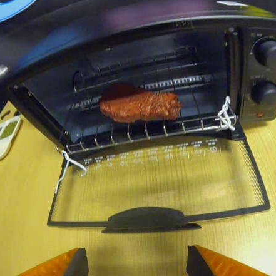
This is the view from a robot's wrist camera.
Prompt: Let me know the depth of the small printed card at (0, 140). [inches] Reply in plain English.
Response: Looks like 17.4 inches.

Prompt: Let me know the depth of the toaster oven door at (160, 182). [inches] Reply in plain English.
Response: Looks like 9.9 inches.

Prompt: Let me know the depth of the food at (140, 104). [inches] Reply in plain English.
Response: Looks like 9.9 inches.

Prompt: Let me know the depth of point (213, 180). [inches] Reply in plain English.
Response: Looks like 9.0 inches.

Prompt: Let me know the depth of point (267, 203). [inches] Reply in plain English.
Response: Looks like 7.3 inches.

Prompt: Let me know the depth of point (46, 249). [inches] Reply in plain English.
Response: Looks like 9.3 inches.

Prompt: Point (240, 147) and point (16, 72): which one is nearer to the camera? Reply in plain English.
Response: It's point (16, 72).

